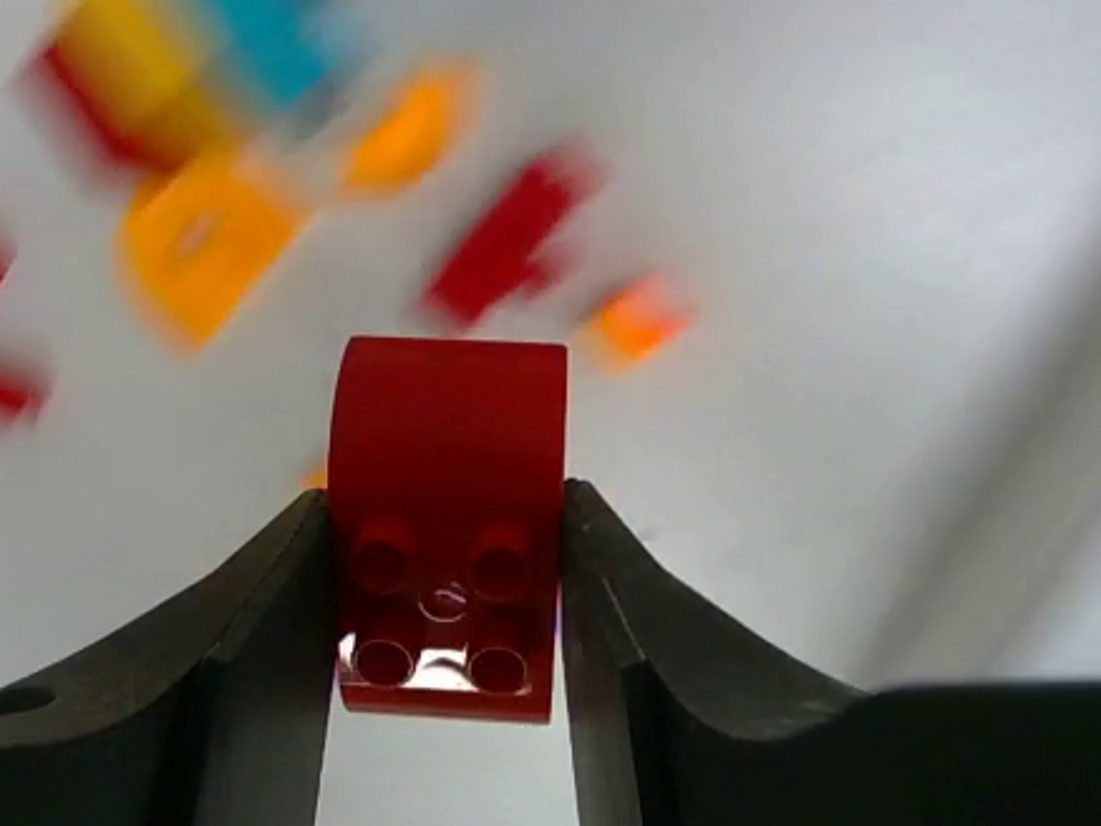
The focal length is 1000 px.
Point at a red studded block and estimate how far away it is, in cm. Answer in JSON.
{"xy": [444, 426], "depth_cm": 13.2}
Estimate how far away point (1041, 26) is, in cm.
22.1
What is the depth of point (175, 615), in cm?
9.5
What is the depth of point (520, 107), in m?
0.241
